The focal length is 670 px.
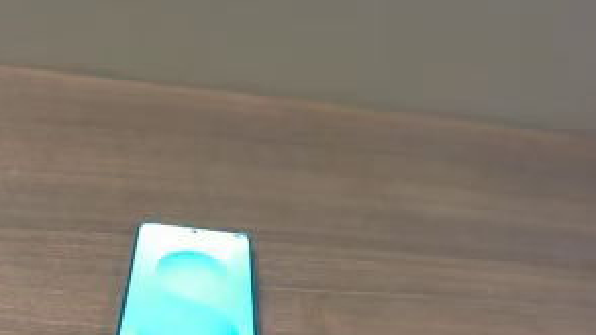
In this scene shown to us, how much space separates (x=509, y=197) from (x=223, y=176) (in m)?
0.226

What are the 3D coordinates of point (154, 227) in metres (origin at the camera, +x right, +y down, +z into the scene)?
(-0.086, 0.036, 0.389)

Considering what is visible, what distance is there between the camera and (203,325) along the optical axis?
323 mm

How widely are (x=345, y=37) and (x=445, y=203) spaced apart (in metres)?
0.186

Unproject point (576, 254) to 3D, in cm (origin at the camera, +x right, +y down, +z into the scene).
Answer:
(18.7, 6.2, 49.7)

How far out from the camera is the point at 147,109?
54.9 centimetres

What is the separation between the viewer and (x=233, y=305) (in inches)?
13.52

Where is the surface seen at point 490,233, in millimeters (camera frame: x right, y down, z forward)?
(130, 48, 493)

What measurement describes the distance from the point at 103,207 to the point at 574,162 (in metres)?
0.434

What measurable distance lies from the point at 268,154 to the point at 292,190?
2.17 inches

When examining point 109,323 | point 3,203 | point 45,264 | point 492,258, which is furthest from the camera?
point 492,258

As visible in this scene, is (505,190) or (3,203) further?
(505,190)

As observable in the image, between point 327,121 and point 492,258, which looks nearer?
point 492,258

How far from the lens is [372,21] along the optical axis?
0.617m

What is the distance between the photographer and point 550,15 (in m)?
0.647

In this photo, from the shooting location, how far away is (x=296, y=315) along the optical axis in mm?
362

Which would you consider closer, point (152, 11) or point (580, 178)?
point (152, 11)

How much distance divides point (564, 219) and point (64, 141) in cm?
37.5

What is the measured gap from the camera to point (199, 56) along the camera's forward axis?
60.0cm

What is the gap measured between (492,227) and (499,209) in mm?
32

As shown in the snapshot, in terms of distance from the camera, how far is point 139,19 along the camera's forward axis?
0.573m

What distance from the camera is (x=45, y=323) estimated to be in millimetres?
305

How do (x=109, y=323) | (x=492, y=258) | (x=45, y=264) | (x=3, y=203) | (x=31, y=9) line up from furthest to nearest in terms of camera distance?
(x=31, y=9) → (x=492, y=258) → (x=3, y=203) → (x=45, y=264) → (x=109, y=323)
